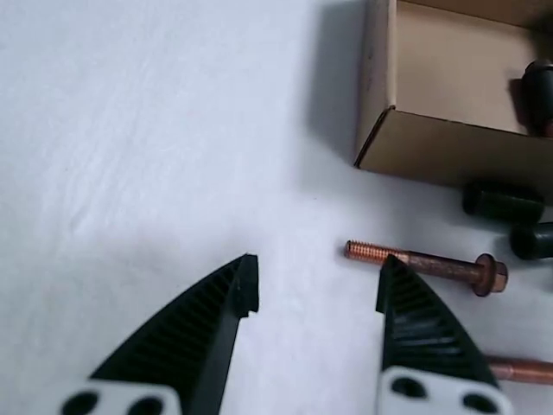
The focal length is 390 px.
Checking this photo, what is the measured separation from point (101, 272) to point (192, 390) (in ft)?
0.389

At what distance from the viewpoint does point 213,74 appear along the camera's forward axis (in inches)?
9.52

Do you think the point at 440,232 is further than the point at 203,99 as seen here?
No

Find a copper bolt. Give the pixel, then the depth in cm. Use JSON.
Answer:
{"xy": [423, 264], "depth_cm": 18.5}

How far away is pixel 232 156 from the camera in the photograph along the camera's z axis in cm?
21.5

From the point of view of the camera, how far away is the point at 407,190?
8.53 inches

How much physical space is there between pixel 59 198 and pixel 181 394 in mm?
152

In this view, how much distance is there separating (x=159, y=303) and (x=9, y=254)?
7.3cm

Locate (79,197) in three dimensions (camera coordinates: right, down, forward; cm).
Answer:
(-9.8, -0.5, 19.5)

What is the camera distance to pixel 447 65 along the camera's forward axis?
26.1cm

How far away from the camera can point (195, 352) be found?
0.291ft

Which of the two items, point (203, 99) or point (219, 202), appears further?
point (203, 99)

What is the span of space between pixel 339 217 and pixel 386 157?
0.133 ft

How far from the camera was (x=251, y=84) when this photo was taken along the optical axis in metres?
0.242

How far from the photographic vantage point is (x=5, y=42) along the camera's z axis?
238mm

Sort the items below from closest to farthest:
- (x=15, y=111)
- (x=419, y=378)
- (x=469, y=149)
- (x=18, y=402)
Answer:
(x=419, y=378), (x=18, y=402), (x=469, y=149), (x=15, y=111)

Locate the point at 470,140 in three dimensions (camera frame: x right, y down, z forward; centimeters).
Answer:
(9.1, -3.1, 18.4)

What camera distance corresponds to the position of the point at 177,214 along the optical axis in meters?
0.196
